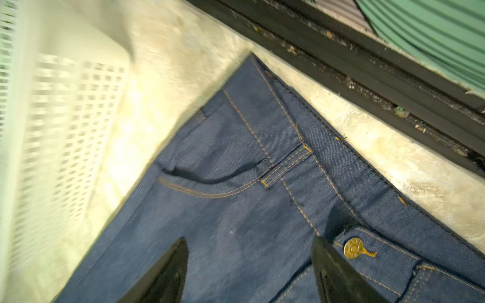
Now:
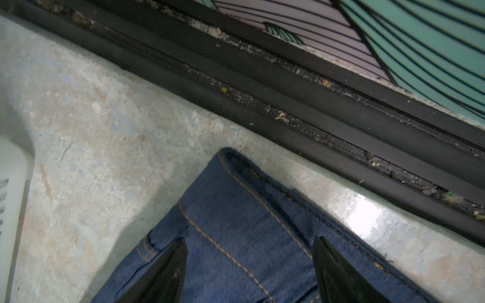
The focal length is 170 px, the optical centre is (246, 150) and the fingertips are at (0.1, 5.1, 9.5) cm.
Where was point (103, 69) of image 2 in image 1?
[184, 6]
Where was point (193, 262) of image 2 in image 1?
[225, 127]
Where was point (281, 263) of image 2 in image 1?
[277, 133]
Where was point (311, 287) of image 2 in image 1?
[294, 149]
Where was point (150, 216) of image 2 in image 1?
[200, 105]
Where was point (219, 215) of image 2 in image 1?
[245, 93]
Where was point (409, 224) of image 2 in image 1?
[360, 114]
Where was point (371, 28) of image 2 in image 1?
out of view
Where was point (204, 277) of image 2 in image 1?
[230, 137]
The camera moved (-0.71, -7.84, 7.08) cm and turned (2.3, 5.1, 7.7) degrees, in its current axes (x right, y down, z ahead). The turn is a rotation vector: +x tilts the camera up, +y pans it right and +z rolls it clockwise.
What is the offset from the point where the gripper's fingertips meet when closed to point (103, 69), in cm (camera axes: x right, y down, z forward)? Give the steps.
In image 1: (184, 6)
Lens distortion: small
With the camera's turn undone = (184, 6) rotated by (-2.3, -5.1, -7.7) degrees = (150, 22)
Shift in x = 150 - 103 = 47 px
Pixels from centre = 150 - 246 = -96 px
Depth = (focal length × move right - pixels from centre × move ahead) / shift = (170 × (-0.71) - (-96) × 7.08) / 47 = (-120.7 - (-679.68)) / 47 = 558.98 / 47 = 11.9 cm
Right of the camera ≈ -10.1 cm
Down from the camera ≈ -5.3 cm
Offset = (right, down, depth) - fingertips = (-10.1, -5.3, 11.9) - (0.1, 5.1, 9.5) = (-10.2, -10.4, 2.4) cm
Between the fingers? no
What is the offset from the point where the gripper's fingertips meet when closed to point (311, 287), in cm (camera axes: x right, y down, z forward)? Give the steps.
In image 1: (294, 149)
Lens distortion: small
With the camera's turn undone = (294, 149) rotated by (-2.3, -5.1, -7.7) degrees = (278, 150)
Shift in y = 150 - 287 = -137 px
Pixels from centre = 150 - 150 = 0 px
Depth = (focal length × move down - pixels from centre × move ahead) / shift = (170 × (-7.84) - 0 × 7.08) / (-137) = (-1332.8 - 0) / (-137) = -1332.8 / (-137) = 9.7 cm
Right of the camera ≈ 3.7 cm
Down from the camera ≈ 7.3 cm
Offset = (right, down, depth) - fingertips = (3.7, 7.3, 9.7) - (0.1, 5.1, 9.5) = (3.6, 2.2, 0.2) cm
Between the fingers? no
